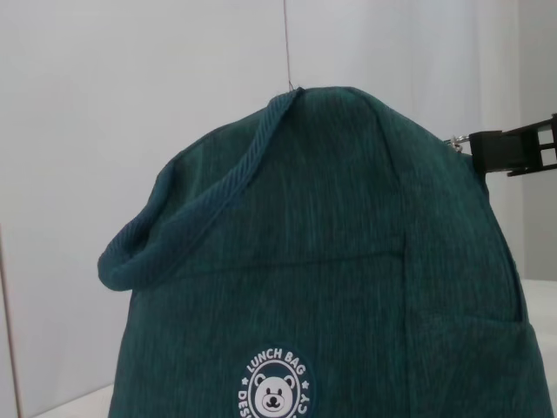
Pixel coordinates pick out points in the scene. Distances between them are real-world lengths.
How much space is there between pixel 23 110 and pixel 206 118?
0.18 m

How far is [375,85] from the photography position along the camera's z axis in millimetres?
798

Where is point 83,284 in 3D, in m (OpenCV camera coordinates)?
(-0.156, 0.060, 0.439)

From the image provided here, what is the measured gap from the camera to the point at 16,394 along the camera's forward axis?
0.40 meters

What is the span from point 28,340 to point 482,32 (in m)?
1.09

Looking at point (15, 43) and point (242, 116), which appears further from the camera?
point (242, 116)

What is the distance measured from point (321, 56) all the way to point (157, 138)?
0.29 m

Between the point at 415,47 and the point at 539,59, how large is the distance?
0.64m

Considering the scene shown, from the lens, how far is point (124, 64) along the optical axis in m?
0.47

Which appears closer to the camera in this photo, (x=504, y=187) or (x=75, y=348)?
(x=75, y=348)

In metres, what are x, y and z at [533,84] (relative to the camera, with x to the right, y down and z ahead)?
(0.667, -0.326, 1.371)

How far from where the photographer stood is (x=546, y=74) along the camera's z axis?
1352 millimetres

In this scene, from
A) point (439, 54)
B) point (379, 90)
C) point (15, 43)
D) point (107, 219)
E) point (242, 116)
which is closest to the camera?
point (15, 43)

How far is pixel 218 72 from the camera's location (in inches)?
21.70

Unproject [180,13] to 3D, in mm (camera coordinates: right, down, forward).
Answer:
(-89, -190, 513)

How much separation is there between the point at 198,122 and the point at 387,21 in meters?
0.44

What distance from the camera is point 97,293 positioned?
44.8 centimetres

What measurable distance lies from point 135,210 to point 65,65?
0.13 m

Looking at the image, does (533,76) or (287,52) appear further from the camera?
(533,76)

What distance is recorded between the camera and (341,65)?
2.391 feet

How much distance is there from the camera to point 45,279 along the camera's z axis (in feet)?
1.36

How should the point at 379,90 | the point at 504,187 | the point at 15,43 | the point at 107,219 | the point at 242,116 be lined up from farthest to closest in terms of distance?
the point at 504,187 → the point at 379,90 → the point at 242,116 → the point at 107,219 → the point at 15,43

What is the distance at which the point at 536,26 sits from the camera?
135.7cm
